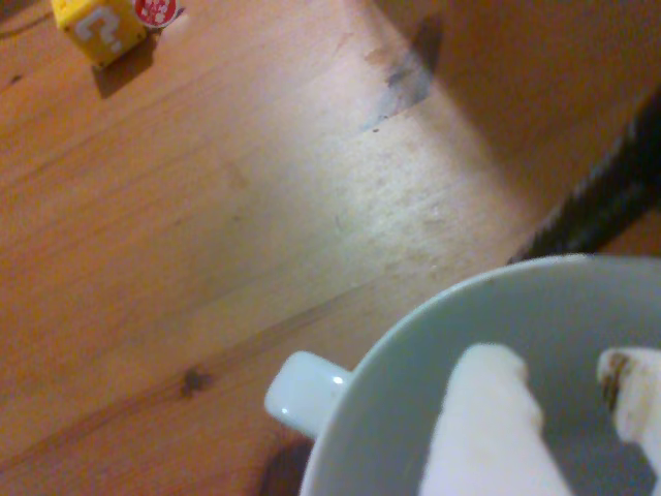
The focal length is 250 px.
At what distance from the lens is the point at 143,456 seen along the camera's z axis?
0.407 feet

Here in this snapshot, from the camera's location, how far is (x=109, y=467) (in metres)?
0.125

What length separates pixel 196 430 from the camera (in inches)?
4.82

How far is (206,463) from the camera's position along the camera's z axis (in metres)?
0.120

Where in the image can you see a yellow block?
[101, 27]

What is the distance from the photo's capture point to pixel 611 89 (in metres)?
0.118

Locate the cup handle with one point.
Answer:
(302, 394)

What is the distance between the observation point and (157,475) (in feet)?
0.399
